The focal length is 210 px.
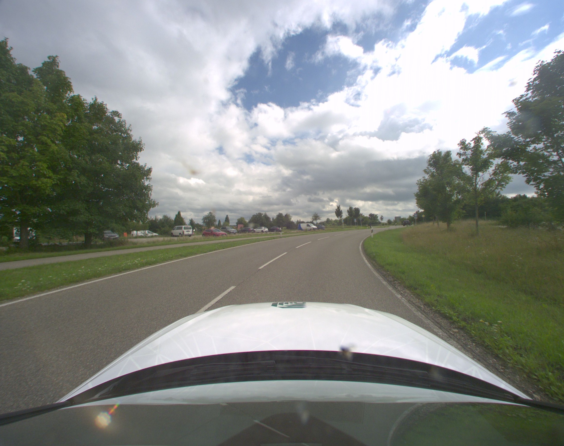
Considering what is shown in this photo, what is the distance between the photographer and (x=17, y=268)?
7046 millimetres

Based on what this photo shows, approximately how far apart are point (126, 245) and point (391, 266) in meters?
18.8

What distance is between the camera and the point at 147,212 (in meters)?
16.2

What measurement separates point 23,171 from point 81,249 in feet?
17.1

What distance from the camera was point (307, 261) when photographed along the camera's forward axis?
27.9 ft

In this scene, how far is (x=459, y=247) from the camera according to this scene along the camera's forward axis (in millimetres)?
10549

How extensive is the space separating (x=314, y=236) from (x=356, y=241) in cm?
732

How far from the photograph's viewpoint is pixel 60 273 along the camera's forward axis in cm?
659

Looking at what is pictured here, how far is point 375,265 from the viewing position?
25.3 ft

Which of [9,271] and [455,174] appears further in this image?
[455,174]

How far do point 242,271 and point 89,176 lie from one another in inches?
510

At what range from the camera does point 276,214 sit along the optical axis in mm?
61294

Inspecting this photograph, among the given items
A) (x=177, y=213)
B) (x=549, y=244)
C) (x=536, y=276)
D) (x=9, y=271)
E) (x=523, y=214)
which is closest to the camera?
(x=536, y=276)

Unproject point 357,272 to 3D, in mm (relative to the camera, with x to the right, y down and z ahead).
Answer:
(2235, 1552, 6571)

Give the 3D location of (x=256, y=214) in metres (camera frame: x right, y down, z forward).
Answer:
(-8.31, -1.91, 59.52)

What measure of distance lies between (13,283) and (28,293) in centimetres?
189

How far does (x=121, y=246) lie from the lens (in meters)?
16.2

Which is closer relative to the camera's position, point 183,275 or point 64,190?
point 183,275

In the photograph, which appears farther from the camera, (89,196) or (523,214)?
(523,214)

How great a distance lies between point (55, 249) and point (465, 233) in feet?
84.4

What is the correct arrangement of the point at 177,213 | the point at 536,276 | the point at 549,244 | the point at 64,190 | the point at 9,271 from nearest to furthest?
the point at 536,276 → the point at 9,271 → the point at 549,244 → the point at 64,190 → the point at 177,213

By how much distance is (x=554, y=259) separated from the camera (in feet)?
19.7

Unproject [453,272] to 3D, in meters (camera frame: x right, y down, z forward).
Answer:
(5.27, 1.56, 6.63)
